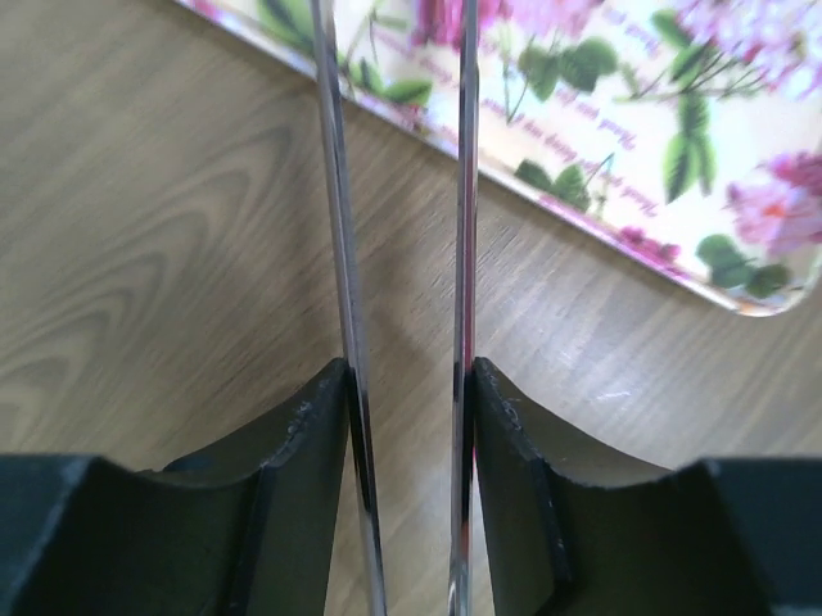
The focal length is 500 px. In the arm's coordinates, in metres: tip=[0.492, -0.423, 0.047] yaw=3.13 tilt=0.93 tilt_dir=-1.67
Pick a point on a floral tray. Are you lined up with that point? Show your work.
Floral tray: pixel (658, 122)
Spot straight below the gripper: (400, 365)
Offset right in the image ≈ 0.096 m
Offset up in the image ≈ 0.089 m
Image right, in the arm's axes = (cos(yaw), sin(yaw)) = (cos(3.13), sin(3.13)) = (-1.000, 0.012)
Image up, in the arm's axes = (-sin(yaw), cos(yaw)) = (-0.012, -1.000)
Move = offset right · image right + offset up · image up = 0.096 · (-1.000, 0.012) + 0.089 · (-0.012, -1.000) = (-0.097, -0.088) m
Target = tip + move = (0.492, -0.423) + (-0.097, -0.088) = (0.395, -0.511) m
Distance to move = √((-0.097)² + (-0.088)²) = 0.131 m
Lined up (within 0.02 m)? 0.131 ≥ 0.02, so no
